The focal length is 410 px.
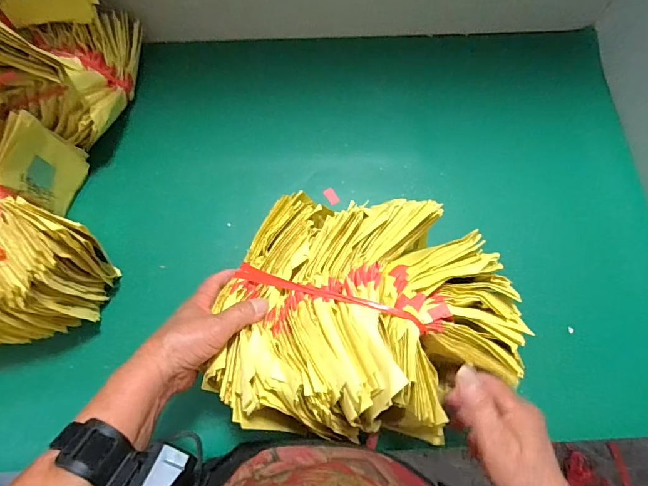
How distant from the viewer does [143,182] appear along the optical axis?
577 mm

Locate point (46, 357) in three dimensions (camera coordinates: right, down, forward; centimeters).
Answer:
(-34.1, 14.1, 49.8)

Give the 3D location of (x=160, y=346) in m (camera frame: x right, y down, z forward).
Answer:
(-0.140, 0.089, 0.348)

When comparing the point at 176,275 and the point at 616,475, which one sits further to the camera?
the point at 616,475

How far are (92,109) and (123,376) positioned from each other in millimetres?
356

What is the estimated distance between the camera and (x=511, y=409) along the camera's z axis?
1.105 feet

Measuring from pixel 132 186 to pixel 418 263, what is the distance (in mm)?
417

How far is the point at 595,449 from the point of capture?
3.612 ft

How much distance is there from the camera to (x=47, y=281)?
1.321ft

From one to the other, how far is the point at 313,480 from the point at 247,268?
227 millimetres

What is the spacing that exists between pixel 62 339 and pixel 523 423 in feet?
1.69

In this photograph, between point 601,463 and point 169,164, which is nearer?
point 169,164

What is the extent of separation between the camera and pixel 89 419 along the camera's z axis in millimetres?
307

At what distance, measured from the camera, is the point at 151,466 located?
304 millimetres

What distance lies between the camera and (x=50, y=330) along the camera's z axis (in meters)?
0.46

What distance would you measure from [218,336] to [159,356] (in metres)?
0.05

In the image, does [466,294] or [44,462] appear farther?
[466,294]

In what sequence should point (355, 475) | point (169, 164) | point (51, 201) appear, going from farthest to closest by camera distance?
point (169, 164) > point (51, 201) > point (355, 475)

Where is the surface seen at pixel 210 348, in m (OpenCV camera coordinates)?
(-0.101, 0.094, 0.363)

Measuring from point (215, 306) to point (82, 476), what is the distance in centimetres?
17.4

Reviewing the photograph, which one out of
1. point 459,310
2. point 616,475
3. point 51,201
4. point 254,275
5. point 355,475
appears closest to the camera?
point 355,475

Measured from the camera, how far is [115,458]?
0.980 ft

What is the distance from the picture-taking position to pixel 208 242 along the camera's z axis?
1.804 feet
